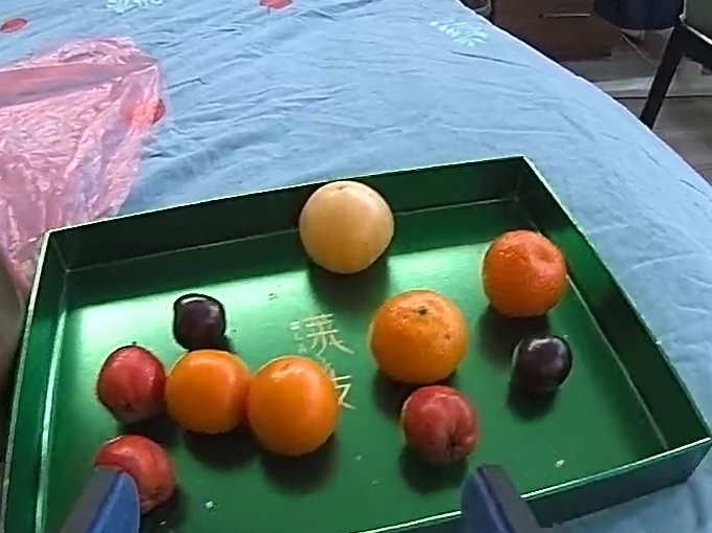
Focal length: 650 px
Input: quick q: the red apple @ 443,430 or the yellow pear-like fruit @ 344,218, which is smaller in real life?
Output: the red apple
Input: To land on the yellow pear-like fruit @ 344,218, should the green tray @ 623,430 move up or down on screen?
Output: up
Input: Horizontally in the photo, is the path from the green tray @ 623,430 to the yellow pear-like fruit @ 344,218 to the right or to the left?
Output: left
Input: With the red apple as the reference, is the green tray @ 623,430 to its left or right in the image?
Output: right
